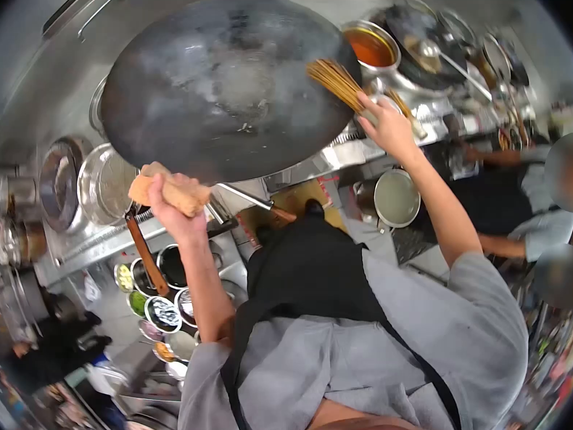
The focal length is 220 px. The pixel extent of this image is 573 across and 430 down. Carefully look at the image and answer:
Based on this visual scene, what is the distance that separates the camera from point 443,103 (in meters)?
0.813

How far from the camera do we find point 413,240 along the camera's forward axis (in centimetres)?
162.2

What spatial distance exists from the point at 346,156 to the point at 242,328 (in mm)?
657

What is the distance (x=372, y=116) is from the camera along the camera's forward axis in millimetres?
420

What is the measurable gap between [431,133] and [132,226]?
116.8cm

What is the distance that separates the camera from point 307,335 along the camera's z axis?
0.715 feet

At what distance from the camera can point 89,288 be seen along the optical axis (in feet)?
4.278

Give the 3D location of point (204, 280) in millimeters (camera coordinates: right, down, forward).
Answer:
(-141, 113, 355)

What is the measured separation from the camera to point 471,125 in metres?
0.790

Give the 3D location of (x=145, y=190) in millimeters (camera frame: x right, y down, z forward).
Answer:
(-221, -41, 299)

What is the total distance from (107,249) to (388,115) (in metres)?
1.131

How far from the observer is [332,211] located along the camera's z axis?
60.21 inches

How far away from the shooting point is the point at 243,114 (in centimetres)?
64.4

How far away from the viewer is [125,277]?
72.1 cm

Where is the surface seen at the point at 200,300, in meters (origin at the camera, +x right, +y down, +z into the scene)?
(-0.154, 0.153, 0.358)
